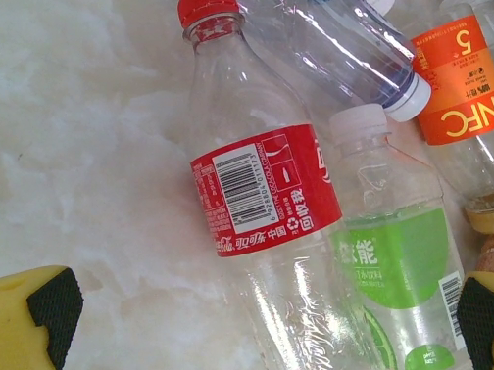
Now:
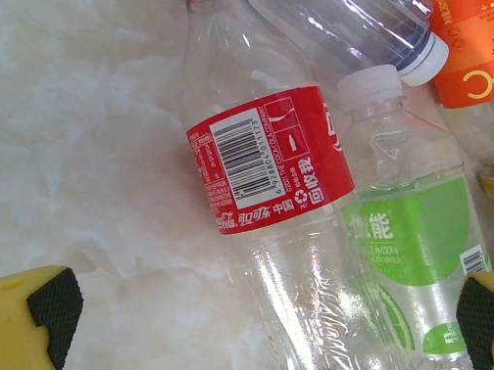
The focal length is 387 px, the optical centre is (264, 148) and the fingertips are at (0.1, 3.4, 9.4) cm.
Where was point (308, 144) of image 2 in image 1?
[300, 176]
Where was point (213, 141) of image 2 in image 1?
[215, 172]
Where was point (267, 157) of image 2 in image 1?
[263, 187]
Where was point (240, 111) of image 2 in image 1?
[240, 146]
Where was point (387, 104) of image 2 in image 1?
[374, 139]
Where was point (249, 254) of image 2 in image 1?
[245, 275]
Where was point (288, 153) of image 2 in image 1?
[282, 184]
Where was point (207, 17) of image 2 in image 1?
[211, 58]
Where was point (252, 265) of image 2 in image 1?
[247, 286]
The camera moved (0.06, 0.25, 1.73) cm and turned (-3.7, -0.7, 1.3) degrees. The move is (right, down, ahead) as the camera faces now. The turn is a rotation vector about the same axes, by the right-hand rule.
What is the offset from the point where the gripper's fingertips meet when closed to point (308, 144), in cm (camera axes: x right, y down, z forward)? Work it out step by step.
Same point in image 1: (300, 176)
Lens distortion: small
Corrected for the turn = (300, 176) rotated by (3.7, 0.7, -1.3) degrees = (305, 150)
Parallax in y = 150 - 144 = 6 px, too small to triangulate
Estimated depth ≈ 14.5 cm
Right of the camera = (x - centre x) × depth / focal length = (308 - 264) × 14.5 / 387 = 1.6 cm
Down from the camera = (y - centre y) × depth / focal length = (144 - 148) × 14.5 / 387 = -0.1 cm
Offset = (right, down, depth) - fingertips = (1.6, -0.1, 14.5) - (0.1, 3.4, 9.4) = (1.5, -3.5, 5.1) cm
Between the fingers? no
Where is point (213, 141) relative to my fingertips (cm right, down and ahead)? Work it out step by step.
Same point in image 1: (215, 172)
Lens distortion: small
Corrected for the turn = (215, 172) rotated by (3.7, 0.7, -1.3) degrees = (220, 148)
Parallax in x = 220 - 213 = 7 px, too small to triangulate
Estimated depth ≈ 14.4 cm
Right of the camera = (x - centre x) × depth / focal length = (213 - 264) × 14.4 / 387 = -1.9 cm
Down from the camera = (y - centre y) × depth / focal length = (141 - 148) × 14.4 / 387 = -0.3 cm
Offset = (right, down, depth) - fingertips = (-1.9, -0.3, 14.4) - (0.1, 3.4, 9.4) = (-2.0, -3.7, 5.0) cm
Between the fingers? no
